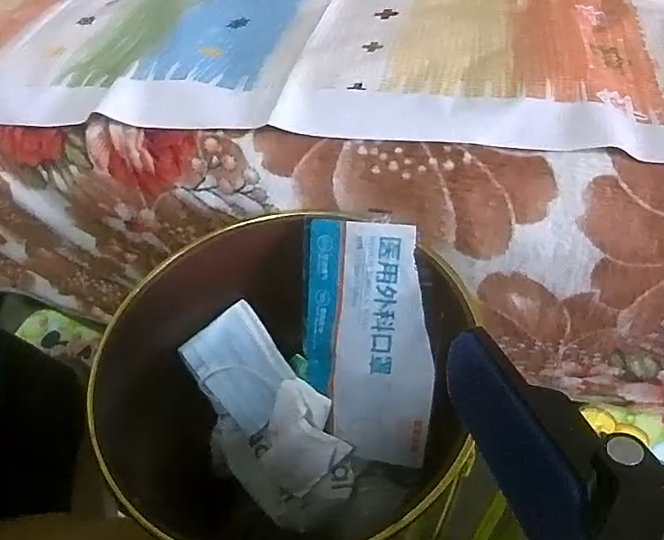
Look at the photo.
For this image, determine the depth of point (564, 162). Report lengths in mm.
Roughly 331 millimeters from the viewpoint.

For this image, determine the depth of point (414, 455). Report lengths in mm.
Roughly 398 millimeters from the viewpoint.

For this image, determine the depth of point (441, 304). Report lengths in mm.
Roughly 361 millimeters from the viewpoint.

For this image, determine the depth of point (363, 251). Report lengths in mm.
Roughly 378 millimeters from the viewpoint.

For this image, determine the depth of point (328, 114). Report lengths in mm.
Roughly 381 millimeters from the viewpoint.

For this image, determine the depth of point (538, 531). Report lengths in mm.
Roughly 86 millimeters from the viewpoint.

